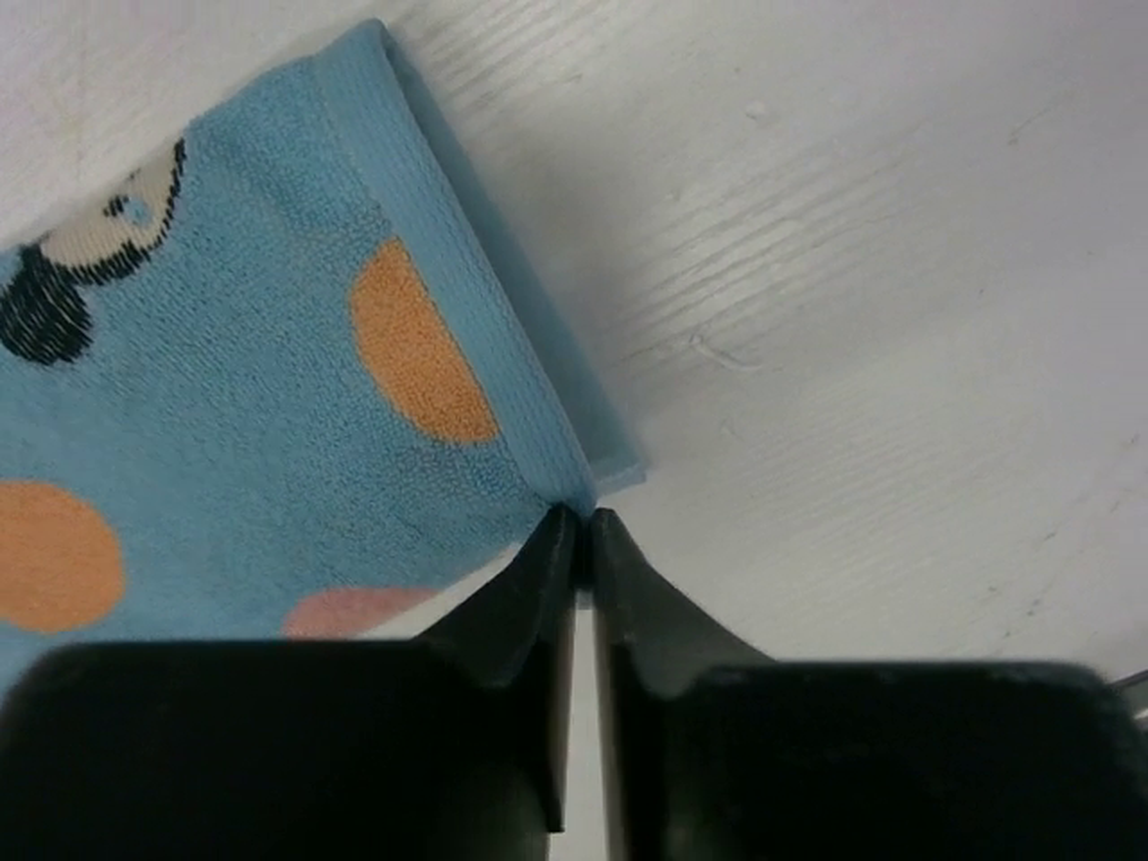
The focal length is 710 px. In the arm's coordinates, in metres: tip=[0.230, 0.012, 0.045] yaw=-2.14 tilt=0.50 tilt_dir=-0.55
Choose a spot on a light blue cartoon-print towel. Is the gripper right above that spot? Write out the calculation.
Light blue cartoon-print towel: pixel (296, 386)
Going straight down, the gripper lands at: (584, 461)
Error right in the picture: about -0.067 m
Error up in the picture: about 0.023 m
Picture right, in the arm's axes = (cos(yaw), sin(yaw)) = (cos(-2.14), sin(-2.14)) = (-0.539, -0.842)
Picture up, in the arm's axes = (-sin(yaw), cos(yaw)) = (0.842, -0.539)
Move = error right * picture right + error up * picture up = -0.067 * (-0.539, -0.842) + 0.023 * (0.842, -0.539) = (0.055, 0.044) m
Target = tip + move = (0.230, 0.012) + (0.055, 0.044) = (0.285, 0.056) m
Distance to move = sqrt(0.055^2 + 0.044^2) = 0.070 m
Lined up (within 0.02 m)? 0.070 >= 0.02, so no
